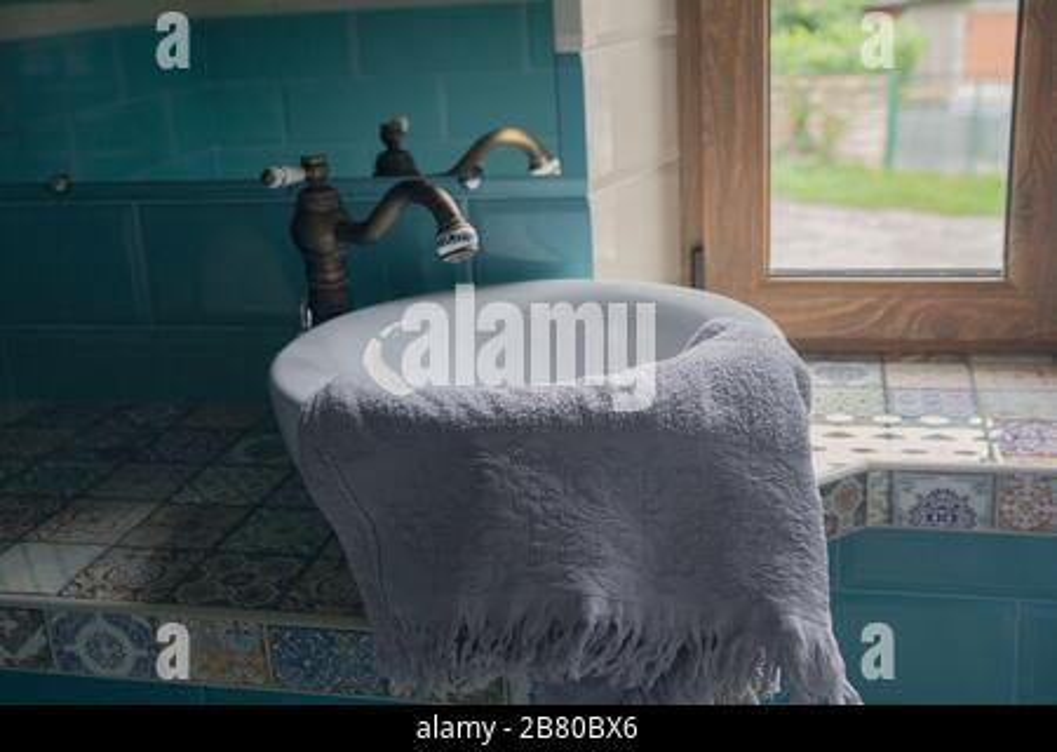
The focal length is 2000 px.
### Could you check which is nearer to the camera, the gray towel or the white sink basin?
gray towel

### Measure the straight-line distance from the gray towel @ column 593, row 527 to the white sink basin @ column 386, row 337. Give it in meters. No need to be exact.
0.4

### Estimate the actual length of the white sink basin. Give it in meters. No need to be exact.
0.4

